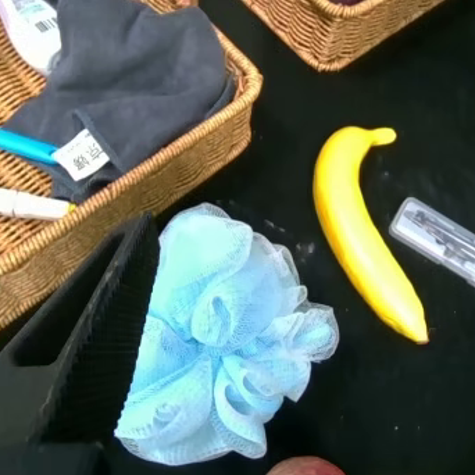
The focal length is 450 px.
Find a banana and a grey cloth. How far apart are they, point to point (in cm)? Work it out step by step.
Banana: pixel (365, 257), depth ~ 32.5 cm
Grey cloth: pixel (139, 82), depth ~ 32.2 cm
Offset across the image ~ 20.6 cm
Depth offset = 32.5 - 32.2 = 0.3 cm
Straight-line distance = sqrt(offset across the image**2 + depth offset**2) = sqrt(20.6**2 + 0.3**2) = 20.6 cm
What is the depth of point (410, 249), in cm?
36.6
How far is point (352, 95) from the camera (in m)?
0.420
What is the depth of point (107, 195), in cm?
27.1
